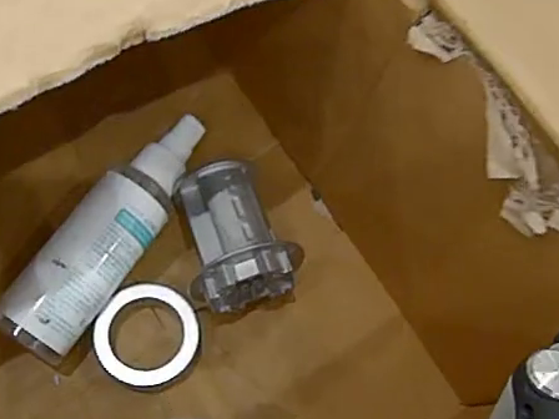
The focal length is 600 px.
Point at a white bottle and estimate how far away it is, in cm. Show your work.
Position in the image: (120, 216)
Endpoints: (19, 342), (200, 123)
Span in the image = sqrt((200 - 19)**2 + (342 - 123)**2) = 284 px
Actual span ~ 13.6 cm
Distance from the camera = focal length * actual span / span in the image = 600 * 13.6 / 284 = 28.7 cm
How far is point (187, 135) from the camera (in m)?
0.314
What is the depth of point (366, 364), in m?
0.311
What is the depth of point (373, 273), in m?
0.327
